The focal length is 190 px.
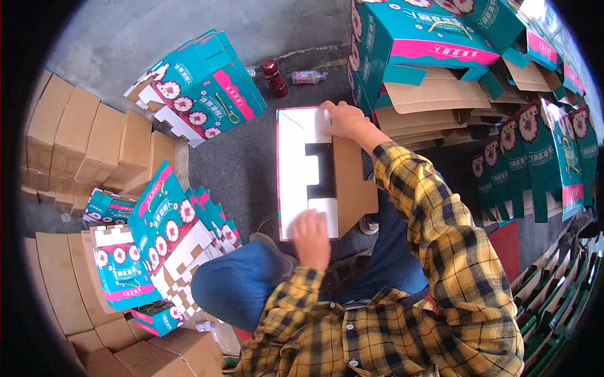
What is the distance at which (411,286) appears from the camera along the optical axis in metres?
0.354

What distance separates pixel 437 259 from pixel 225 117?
0.969m

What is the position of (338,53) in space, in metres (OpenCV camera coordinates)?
(0.112, -0.683, 0.815)

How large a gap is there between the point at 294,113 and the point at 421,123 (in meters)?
0.348

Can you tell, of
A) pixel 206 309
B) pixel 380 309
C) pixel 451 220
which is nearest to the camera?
pixel 451 220

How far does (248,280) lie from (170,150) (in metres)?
1.015

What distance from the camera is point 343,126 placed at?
1.202 feet

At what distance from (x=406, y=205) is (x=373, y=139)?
0.132 metres

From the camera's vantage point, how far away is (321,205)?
1.470ft

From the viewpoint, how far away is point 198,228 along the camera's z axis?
641 mm

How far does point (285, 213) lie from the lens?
1.468 ft

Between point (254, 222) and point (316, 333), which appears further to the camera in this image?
point (254, 222)

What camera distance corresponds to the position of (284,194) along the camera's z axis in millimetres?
451

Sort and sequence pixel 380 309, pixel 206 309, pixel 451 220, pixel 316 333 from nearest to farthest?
pixel 451 220 < pixel 316 333 < pixel 380 309 < pixel 206 309

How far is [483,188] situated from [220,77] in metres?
1.265

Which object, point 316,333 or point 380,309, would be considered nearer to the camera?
point 316,333

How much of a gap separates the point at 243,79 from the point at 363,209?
69.4 centimetres

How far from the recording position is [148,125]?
0.783 metres

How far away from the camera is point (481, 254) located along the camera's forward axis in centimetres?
15.8

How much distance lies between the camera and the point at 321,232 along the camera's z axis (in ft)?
1.264

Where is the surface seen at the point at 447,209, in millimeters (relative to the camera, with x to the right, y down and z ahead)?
(176, 29, 215)

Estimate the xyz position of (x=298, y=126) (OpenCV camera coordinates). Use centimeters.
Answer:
(-4.3, -14.9, 45.8)

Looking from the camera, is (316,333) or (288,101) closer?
(316,333)
